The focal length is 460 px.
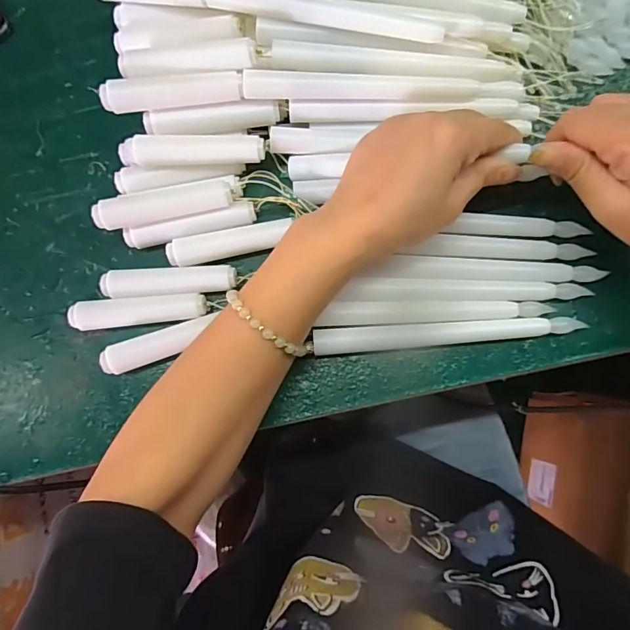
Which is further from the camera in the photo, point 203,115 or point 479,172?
point 203,115

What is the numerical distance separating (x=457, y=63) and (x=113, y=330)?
28.7cm

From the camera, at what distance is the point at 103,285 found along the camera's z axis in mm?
308

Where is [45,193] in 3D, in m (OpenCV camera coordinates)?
(-0.198, -0.089, 0.338)

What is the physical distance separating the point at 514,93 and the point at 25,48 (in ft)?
1.184

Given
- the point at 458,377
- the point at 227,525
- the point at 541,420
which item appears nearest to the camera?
the point at 458,377

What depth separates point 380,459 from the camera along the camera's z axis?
0.491 meters

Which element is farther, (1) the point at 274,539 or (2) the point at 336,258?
(1) the point at 274,539

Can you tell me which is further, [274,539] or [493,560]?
[274,539]

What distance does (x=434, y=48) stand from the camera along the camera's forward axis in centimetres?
29.0

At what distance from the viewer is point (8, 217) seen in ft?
1.099

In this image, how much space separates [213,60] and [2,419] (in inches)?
11.04

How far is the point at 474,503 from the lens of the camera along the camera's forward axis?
43.6cm

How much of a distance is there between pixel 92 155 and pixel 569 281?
1.135 feet

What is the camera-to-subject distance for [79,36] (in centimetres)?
35.5

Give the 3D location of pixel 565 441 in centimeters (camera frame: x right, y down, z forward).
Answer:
(45.2, 22.9, 82.9)

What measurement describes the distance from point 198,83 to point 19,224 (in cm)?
16.8

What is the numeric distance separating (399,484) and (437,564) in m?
0.117

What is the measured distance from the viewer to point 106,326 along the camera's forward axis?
31.0 cm

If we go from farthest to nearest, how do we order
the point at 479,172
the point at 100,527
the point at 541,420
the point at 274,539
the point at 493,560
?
the point at 541,420 → the point at 274,539 → the point at 493,560 → the point at 479,172 → the point at 100,527

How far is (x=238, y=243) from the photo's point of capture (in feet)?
1.038

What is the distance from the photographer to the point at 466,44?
0.951ft

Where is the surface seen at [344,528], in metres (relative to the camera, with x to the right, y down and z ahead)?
(0.024, 0.177, 0.380)
